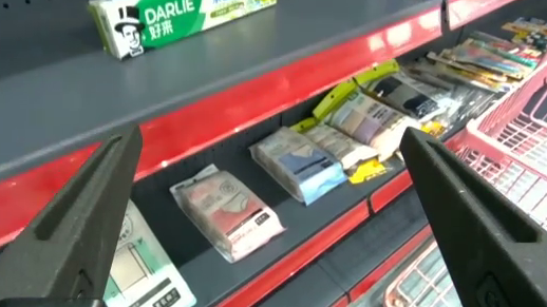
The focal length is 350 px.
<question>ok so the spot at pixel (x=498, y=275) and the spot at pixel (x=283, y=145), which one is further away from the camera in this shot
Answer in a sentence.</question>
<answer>Looking at the spot at pixel (x=498, y=275) and the spot at pixel (x=283, y=145), the one further back is the spot at pixel (x=283, y=145).</answer>
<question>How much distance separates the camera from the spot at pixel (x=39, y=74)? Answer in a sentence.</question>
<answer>From where the picture was taken, the spot at pixel (x=39, y=74) is about 32.8 cm away.</answer>
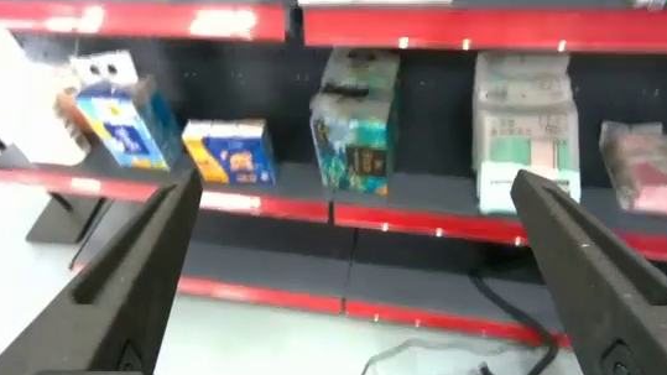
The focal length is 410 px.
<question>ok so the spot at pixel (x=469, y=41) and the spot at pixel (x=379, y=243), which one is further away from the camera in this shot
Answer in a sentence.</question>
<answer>Looking at the spot at pixel (x=469, y=41) and the spot at pixel (x=379, y=243), the one further back is the spot at pixel (x=379, y=243).</answer>
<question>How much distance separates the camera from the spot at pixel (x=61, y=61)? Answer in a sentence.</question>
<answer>From where the picture was taken, the spot at pixel (x=61, y=61) is about 86.8 cm away.</answer>
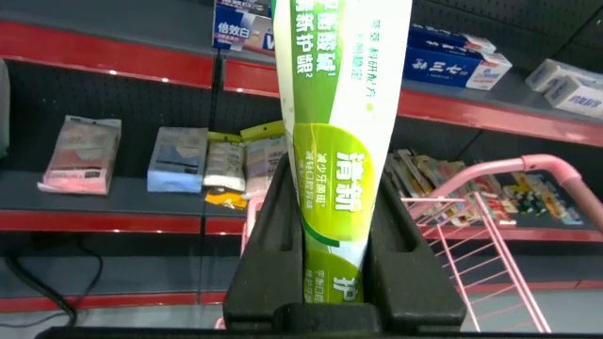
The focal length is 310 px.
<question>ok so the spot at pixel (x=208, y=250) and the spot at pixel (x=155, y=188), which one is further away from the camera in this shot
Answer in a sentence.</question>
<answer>Looking at the spot at pixel (x=208, y=250) and the spot at pixel (x=155, y=188), the one further back is the spot at pixel (x=208, y=250).</answer>
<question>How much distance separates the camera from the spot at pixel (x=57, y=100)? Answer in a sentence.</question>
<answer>From where the picture was taken, the spot at pixel (x=57, y=100) is about 78.4 cm away.</answer>
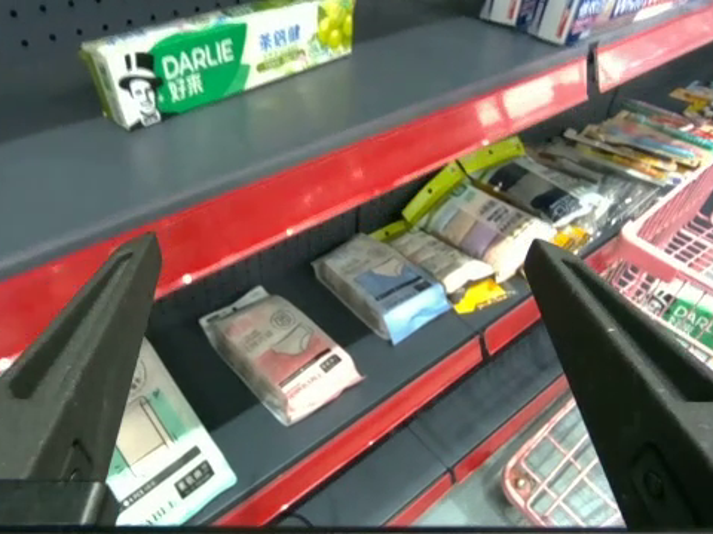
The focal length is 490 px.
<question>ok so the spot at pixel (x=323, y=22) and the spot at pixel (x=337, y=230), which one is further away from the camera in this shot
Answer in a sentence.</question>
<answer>Looking at the spot at pixel (x=323, y=22) and the spot at pixel (x=337, y=230), the one further back is the spot at pixel (x=337, y=230).</answer>
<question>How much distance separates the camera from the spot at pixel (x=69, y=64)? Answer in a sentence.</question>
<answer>From where the picture was taken, the spot at pixel (x=69, y=64) is about 43.9 cm away.</answer>
